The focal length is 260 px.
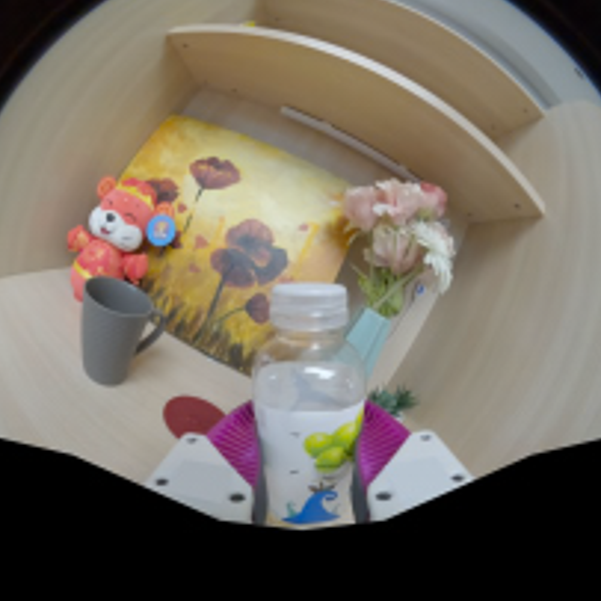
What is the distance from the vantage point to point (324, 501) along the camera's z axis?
0.356ft

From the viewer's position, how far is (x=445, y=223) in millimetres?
494

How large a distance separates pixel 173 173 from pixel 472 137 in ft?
1.715

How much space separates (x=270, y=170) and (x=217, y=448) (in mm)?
465

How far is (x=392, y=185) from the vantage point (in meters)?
0.323

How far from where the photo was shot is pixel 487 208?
1.293ft

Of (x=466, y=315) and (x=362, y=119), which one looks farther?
(x=466, y=315)

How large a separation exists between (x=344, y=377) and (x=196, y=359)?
0.355 meters

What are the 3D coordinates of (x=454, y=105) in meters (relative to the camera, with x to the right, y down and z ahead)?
(0.423, -0.535, 0.448)

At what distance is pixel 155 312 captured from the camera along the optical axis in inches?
10.90

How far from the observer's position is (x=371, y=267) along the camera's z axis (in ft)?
1.330

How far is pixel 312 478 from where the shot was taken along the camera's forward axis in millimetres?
106

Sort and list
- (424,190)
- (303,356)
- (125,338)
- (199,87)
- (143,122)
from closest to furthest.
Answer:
(303,356)
(125,338)
(424,190)
(143,122)
(199,87)

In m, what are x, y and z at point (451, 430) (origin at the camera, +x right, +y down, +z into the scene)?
(0.229, 0.201, 0.307)

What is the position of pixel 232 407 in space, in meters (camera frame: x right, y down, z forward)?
(-0.095, 0.148, 0.331)

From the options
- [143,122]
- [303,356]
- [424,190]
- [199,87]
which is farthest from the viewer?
[199,87]

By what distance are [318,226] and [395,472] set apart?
1.377 feet

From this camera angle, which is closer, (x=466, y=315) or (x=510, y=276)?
(x=510, y=276)

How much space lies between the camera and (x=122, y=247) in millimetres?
330

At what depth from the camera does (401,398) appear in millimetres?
422

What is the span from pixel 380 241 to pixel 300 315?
0.990 feet

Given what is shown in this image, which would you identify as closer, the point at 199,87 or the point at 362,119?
the point at 362,119

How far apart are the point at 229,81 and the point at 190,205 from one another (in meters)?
0.300
